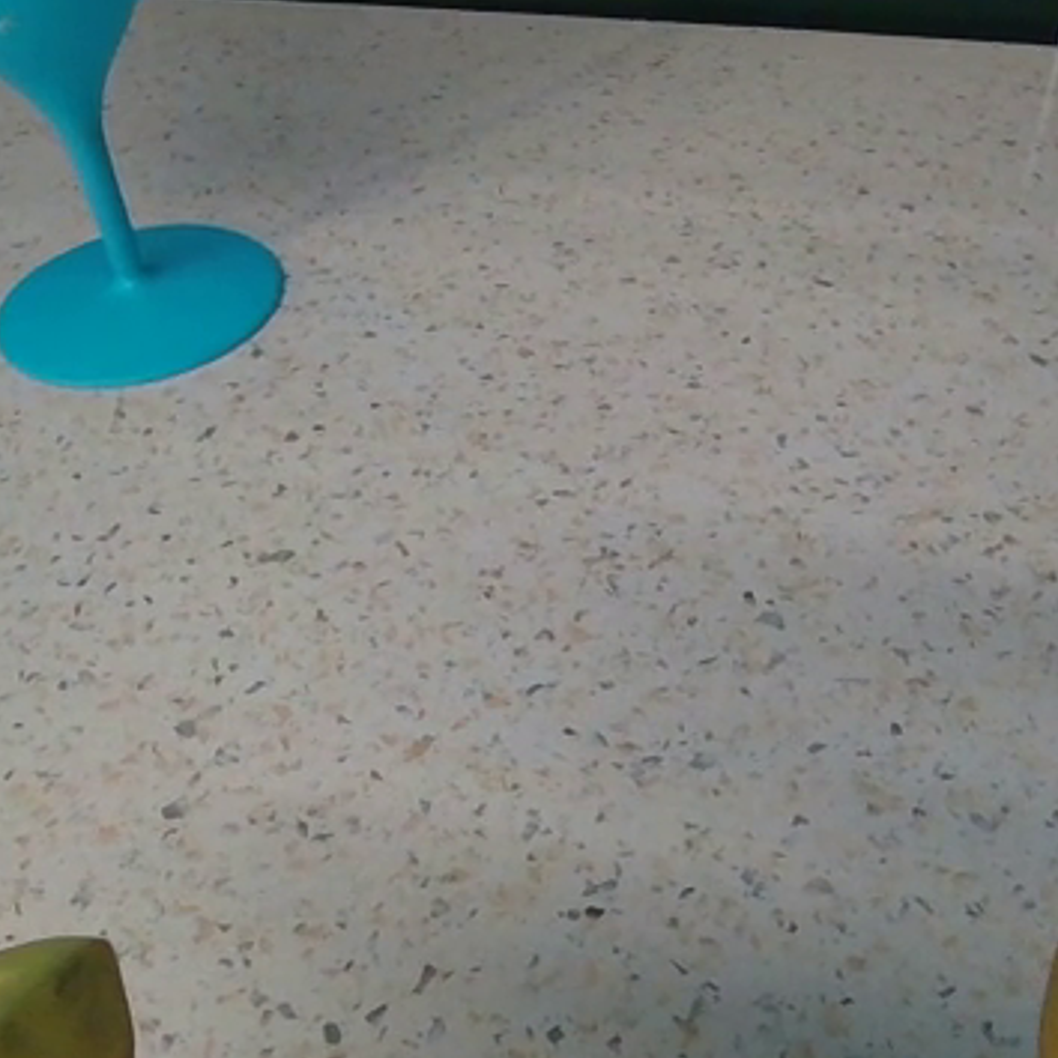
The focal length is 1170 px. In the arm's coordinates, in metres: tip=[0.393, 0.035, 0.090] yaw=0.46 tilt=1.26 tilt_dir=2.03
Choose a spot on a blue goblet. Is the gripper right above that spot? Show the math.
Blue goblet: at (55, 106)
Spot straight below the gripper: below the picture
Gap right in the picture ≈ -0.117 m
Gap up in the picture ≈ 0.220 m
Picture right, in the arm's axes = (cos(yaw), sin(yaw)) = (cos(0.46), sin(0.46)) = (0.896, 0.444)
Picture up, in the arm's axes = (-sin(yaw), cos(yaw)) = (-0.444, 0.896)
Move = gap right × picture right + gap up × picture up = -0.117 × (0.896, 0.444) + 0.220 × (-0.444, 0.896) = (-0.203, 0.145) m
Goal = tip + move = (0.393, 0.035) + (-0.203, 0.145) = (0.190, 0.180) m
Distance to move = √((-0.203)² + 0.145²) = 0.249 m
Lined up (within 0.02 m)? 0.249 ≥ 0.02, so no
